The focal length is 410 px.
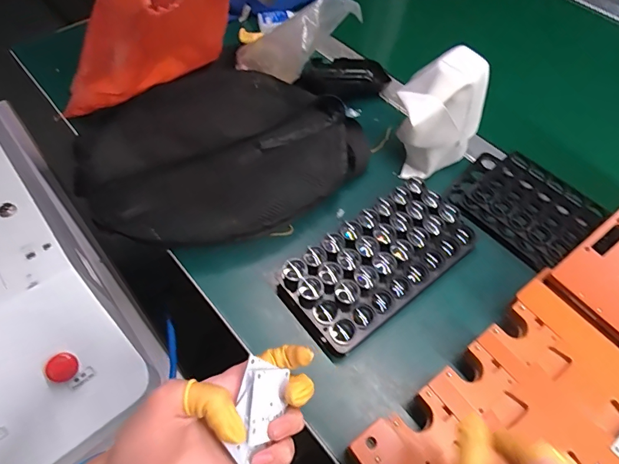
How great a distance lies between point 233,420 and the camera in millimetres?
246

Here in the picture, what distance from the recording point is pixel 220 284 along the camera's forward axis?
425 millimetres

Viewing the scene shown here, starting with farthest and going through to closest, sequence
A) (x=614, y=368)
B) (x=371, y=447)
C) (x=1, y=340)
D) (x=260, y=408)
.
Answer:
1. (x=1, y=340)
2. (x=614, y=368)
3. (x=371, y=447)
4. (x=260, y=408)

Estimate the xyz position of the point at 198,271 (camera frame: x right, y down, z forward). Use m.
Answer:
(-0.112, 0.040, 0.414)

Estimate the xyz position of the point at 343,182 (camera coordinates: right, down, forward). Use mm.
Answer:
(39, -57, 466)

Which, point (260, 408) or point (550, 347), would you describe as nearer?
point (260, 408)

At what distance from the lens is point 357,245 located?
0.400 m

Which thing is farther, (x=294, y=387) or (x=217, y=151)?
(x=217, y=151)

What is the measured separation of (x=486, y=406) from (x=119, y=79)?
1.543ft

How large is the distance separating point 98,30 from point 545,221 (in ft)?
1.616

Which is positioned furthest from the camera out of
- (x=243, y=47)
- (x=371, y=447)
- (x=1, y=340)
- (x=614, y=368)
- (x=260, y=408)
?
(x=243, y=47)

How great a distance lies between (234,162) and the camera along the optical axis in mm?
459

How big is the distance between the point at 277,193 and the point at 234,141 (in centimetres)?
8.0

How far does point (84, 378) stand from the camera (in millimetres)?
445

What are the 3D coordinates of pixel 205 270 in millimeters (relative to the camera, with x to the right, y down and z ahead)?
(-105, 39, 416)

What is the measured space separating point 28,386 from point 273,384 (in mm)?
298

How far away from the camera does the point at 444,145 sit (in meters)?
0.459

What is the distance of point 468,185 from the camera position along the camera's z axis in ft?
1.552

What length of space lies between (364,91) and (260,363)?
41.2 cm

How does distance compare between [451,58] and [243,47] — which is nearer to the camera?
[451,58]

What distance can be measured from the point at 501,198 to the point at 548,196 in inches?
2.28

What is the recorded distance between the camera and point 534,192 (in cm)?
47.2

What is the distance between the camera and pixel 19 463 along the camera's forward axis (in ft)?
1.388
